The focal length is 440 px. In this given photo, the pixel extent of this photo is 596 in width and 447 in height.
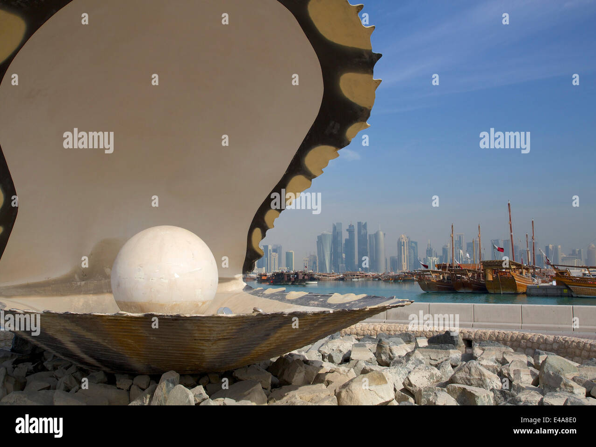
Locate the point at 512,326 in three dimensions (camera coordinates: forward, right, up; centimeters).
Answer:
(909, 442, -212)

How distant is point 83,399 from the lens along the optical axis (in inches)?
168

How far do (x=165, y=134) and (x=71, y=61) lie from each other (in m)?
1.53

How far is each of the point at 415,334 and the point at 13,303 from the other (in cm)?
667

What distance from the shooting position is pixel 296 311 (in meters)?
3.62

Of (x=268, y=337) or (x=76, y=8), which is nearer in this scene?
(x=268, y=337)

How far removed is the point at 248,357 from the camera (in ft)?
14.2

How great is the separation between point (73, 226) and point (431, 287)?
5858 centimetres

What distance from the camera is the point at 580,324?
8.73 meters

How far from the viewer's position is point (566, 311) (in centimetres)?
888

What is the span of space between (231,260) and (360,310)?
3698 mm

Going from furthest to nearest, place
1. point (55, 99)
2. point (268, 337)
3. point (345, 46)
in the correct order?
1. point (55, 99)
2. point (345, 46)
3. point (268, 337)

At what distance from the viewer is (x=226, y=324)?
355 centimetres

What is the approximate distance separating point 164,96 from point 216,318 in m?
4.05

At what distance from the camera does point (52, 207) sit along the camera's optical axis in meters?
6.63

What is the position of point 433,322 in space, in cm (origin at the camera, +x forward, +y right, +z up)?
(955, 293, -214)

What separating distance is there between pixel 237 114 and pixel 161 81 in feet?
3.69

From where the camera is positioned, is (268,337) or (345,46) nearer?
(268,337)

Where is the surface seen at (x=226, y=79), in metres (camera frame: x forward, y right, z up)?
(6.07, -0.99, 1.99)

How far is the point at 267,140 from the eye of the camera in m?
6.42

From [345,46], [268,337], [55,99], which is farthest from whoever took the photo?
[55,99]

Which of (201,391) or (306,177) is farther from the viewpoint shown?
(306,177)

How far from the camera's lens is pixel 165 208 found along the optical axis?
706 cm
